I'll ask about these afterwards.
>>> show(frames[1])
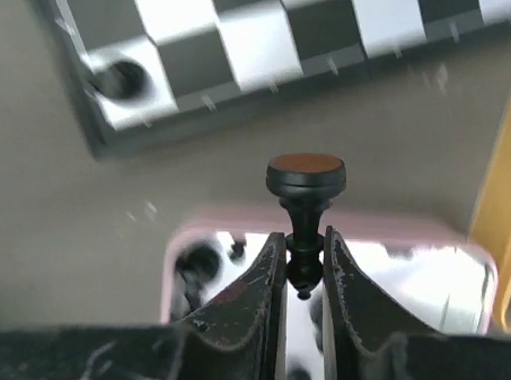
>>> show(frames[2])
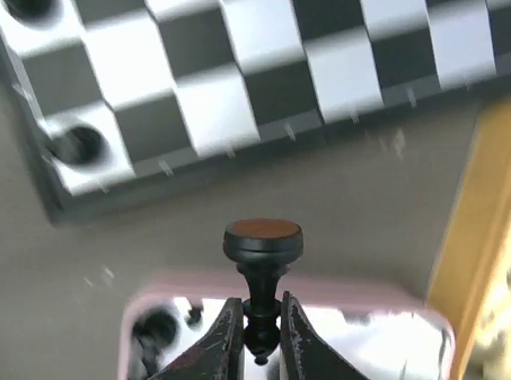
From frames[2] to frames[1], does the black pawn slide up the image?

yes

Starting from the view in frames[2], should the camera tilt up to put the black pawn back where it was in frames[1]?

no

